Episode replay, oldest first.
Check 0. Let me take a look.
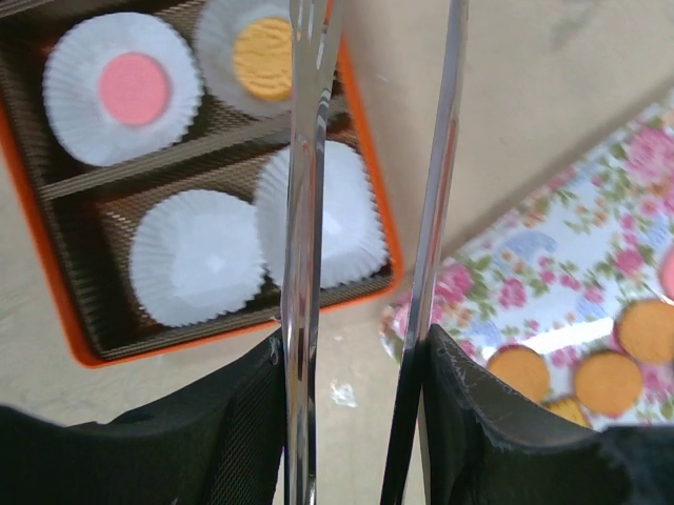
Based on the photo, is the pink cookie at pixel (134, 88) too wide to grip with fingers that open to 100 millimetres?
No.
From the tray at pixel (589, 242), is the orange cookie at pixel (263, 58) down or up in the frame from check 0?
Up.
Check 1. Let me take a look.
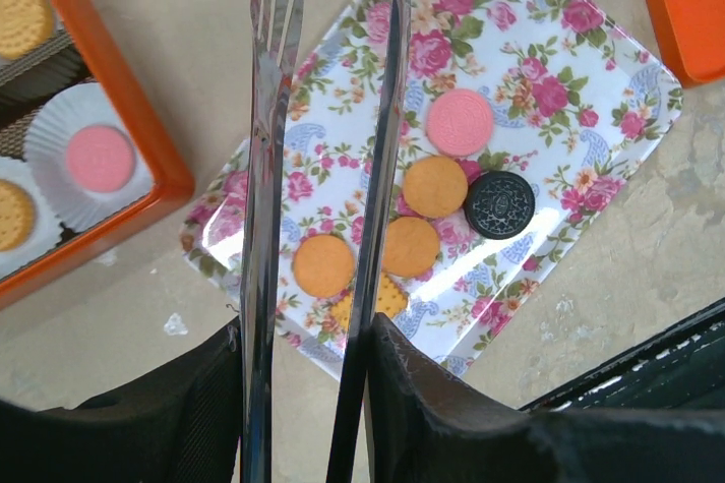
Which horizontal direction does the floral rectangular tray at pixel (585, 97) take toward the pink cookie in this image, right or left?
Left.
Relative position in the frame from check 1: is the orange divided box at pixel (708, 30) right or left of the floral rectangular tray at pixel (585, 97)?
Right.
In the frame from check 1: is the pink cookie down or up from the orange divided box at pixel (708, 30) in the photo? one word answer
Down.
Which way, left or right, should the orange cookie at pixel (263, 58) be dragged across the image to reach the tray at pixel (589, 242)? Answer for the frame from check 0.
Right.
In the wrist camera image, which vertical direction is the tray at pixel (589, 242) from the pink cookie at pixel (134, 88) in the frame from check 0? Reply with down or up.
Down.
